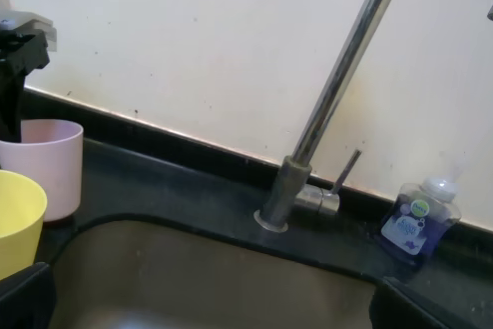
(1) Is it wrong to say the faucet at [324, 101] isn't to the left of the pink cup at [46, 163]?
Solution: no
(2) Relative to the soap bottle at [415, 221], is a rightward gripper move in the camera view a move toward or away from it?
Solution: toward
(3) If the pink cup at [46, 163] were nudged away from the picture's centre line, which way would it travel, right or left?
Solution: left
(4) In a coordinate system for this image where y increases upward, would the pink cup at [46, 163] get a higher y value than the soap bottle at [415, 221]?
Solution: yes
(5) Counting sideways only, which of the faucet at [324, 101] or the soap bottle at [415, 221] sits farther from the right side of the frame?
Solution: the faucet
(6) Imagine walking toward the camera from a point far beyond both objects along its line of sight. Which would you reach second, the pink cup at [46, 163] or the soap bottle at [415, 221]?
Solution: the pink cup
